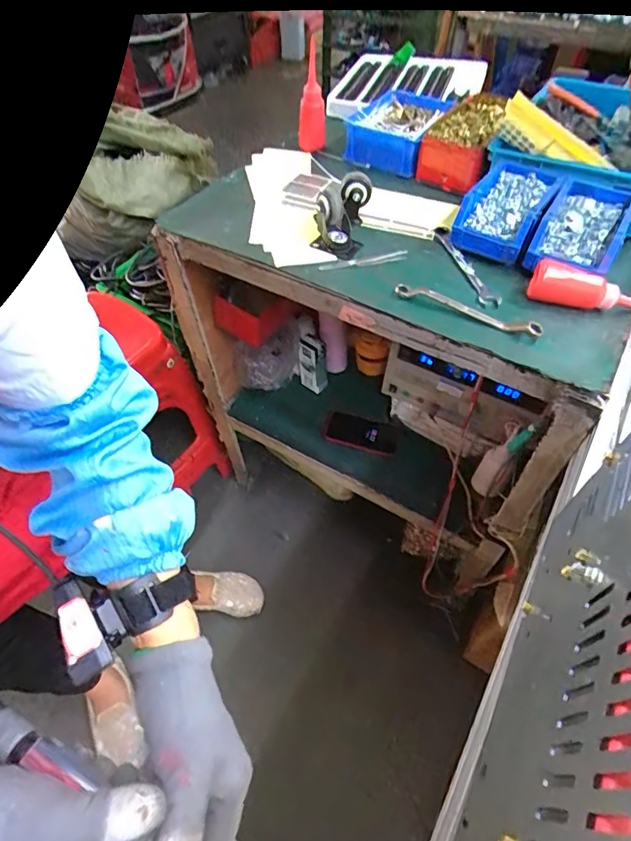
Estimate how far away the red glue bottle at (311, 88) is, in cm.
81.3
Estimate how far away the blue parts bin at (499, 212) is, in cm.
66.0
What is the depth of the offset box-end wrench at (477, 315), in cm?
58.2
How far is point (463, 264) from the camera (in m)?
0.625
